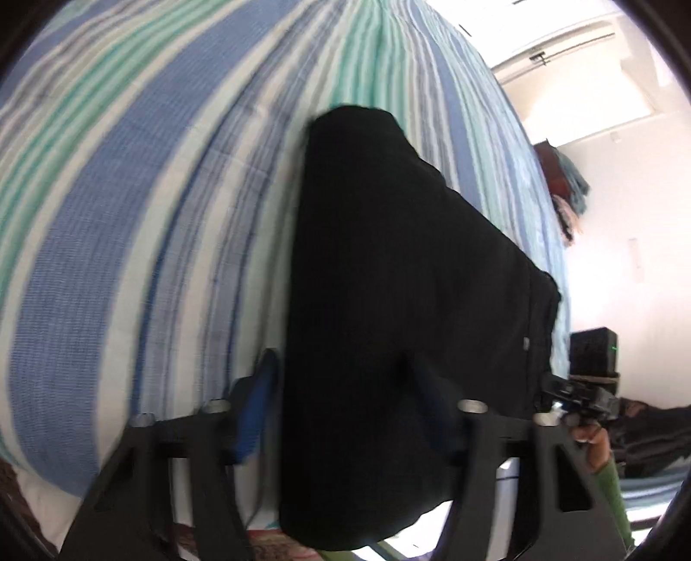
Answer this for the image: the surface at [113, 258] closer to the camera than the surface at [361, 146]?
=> Yes.
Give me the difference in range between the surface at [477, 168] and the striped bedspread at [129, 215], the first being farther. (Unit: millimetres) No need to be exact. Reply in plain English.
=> The difference in camera distance, the surface at [477, 168] minus the striped bedspread at [129, 215], is 217 mm.
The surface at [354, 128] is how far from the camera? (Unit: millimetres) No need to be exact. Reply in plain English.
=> Seen from the camera, the surface at [354, 128] lies at a depth of 132 mm.
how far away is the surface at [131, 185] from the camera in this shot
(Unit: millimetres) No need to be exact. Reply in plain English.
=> From the viewpoint of this photo, the surface at [131, 185] is 83 mm away.
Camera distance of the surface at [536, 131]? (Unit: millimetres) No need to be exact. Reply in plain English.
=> In camera coordinates, the surface at [536, 131] has a depth of 2003 mm.
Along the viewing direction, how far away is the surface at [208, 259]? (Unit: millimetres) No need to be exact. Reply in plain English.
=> From the lens, the surface at [208, 259] is about 102 mm away.
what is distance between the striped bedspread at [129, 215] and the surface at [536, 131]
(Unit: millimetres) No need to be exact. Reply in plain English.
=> distance from the striped bedspread at [129, 215] to the surface at [536, 131] is roughly 3427 mm
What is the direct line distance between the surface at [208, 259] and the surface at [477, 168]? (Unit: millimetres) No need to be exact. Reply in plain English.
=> The surface at [208, 259] and the surface at [477, 168] are 342 mm apart.
